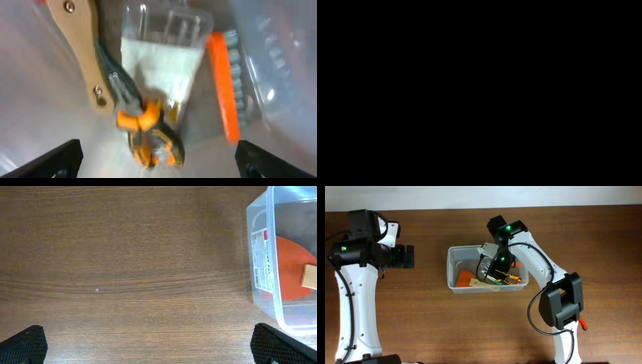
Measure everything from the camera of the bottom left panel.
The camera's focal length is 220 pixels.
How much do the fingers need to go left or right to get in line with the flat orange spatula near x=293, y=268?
About 0.217 m to the right.
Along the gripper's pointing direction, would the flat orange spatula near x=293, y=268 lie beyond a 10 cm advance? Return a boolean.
true
